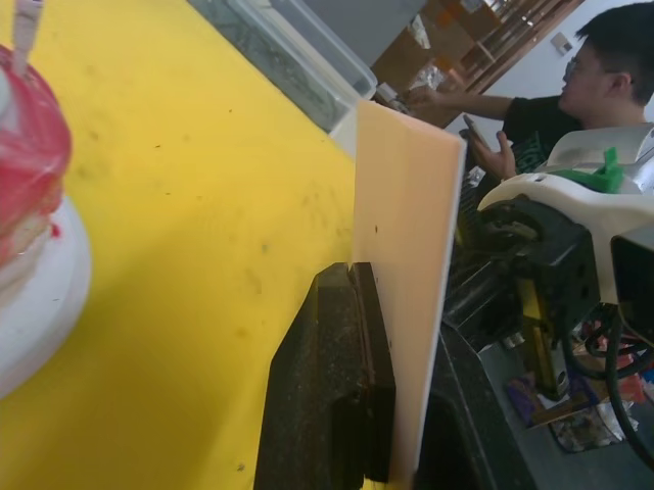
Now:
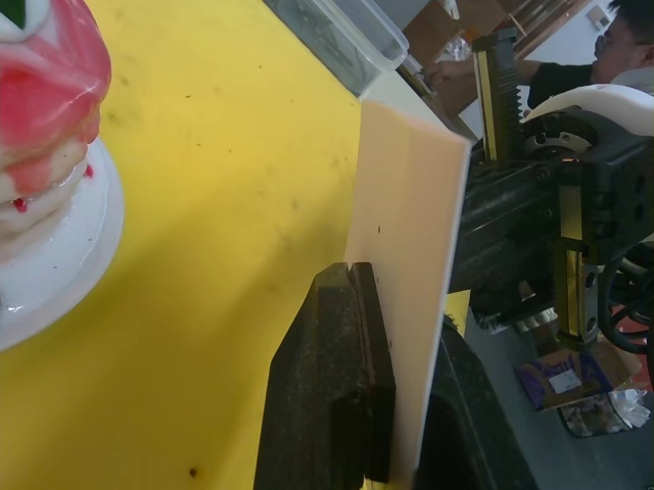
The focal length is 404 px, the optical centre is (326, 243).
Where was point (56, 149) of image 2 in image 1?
[17, 225]
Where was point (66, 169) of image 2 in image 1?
[28, 241]
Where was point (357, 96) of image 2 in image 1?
[328, 132]
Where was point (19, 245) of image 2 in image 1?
out of view
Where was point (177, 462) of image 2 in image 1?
out of view
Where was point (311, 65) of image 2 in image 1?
[281, 105]
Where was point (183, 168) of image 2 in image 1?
[152, 218]
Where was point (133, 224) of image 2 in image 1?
[101, 278]
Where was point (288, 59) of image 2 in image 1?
[259, 101]
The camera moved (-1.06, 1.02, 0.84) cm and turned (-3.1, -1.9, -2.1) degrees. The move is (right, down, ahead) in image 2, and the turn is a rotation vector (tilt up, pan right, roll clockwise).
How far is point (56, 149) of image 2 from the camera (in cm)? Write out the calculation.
In image 1: (17, 225)
Lens distortion: small
With the camera's turn undone = (17, 225) rotated by (3.1, 1.9, 2.1) degrees = (38, 193)
Disparity in y = 193 − 149 = 44 px
Pixels from centre = 193 − 243 = -50 px
Depth = (focal length × move down − pixels from centre × move ahead) / disparity = (404 × 1.02 − (-50) × 0.84) / 44 = (412.08 − (-42)) / 44 = 454.08 / 44 = 10.3 cm
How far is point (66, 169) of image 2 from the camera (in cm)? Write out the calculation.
In image 1: (28, 241)
Lens distortion: small
With the camera's turn undone = (28, 241) rotated by (3.1, 1.9, 2.1) degrees = (48, 209)
Disparity in y = 209 − 169 = 40 px
Pixels from centre = 209 − 243 = -34 px
Depth = (focal length × move down − pixels from centre × move ahead) / disparity = (404 × 1.02 − (-34) × 0.84) / 40 = (412.08 − (-28.56)) / 40 = 440.64 / 40 = 11.0 cm
